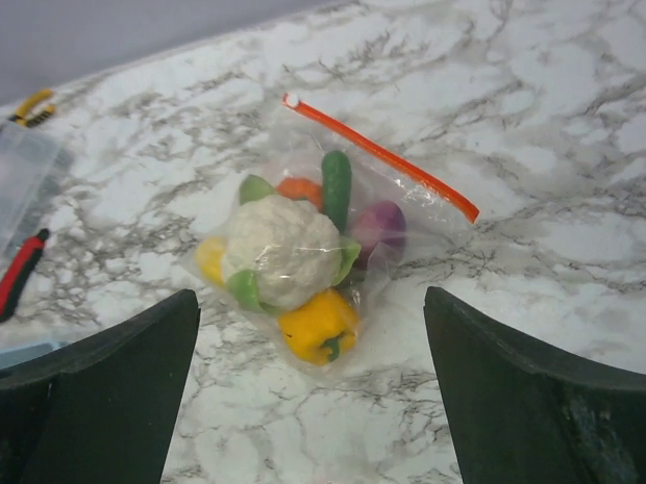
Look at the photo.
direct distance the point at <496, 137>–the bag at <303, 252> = 25.5 centimeters
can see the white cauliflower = yes
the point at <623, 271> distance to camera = 37.3 centimeters
